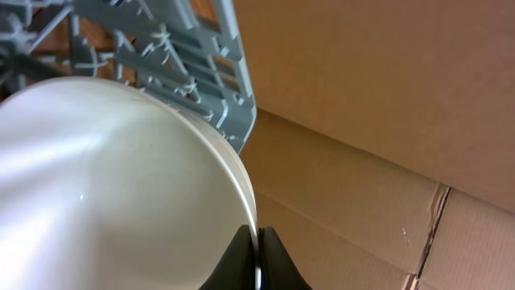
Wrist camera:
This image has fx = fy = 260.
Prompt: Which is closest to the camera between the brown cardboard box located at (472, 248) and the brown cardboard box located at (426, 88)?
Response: The nearer one is the brown cardboard box located at (426, 88).

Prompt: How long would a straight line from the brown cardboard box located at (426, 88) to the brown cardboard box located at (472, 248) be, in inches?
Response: roughly 15.9 in

